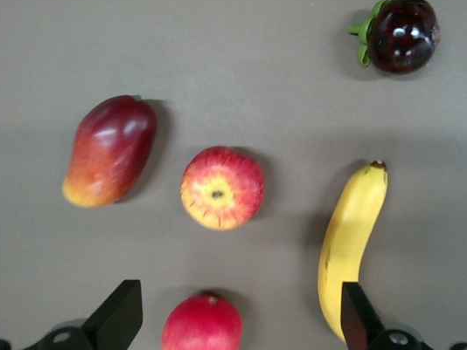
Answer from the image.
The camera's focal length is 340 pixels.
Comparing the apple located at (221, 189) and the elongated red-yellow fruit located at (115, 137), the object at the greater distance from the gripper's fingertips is the elongated red-yellow fruit.
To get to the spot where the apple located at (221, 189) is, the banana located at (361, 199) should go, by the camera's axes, 12.1 cm to the left, 0.9 cm up and 1.6 cm back.
